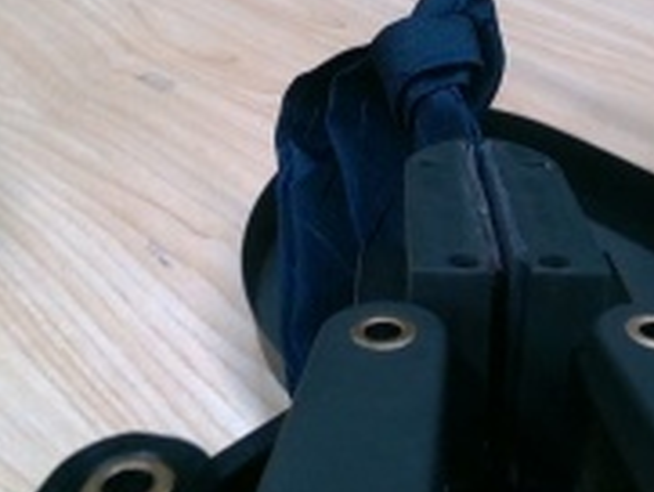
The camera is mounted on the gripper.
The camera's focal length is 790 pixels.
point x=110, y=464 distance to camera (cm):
6.3
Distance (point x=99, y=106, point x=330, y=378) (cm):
37.2
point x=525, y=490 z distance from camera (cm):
8.8
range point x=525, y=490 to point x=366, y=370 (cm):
3.1
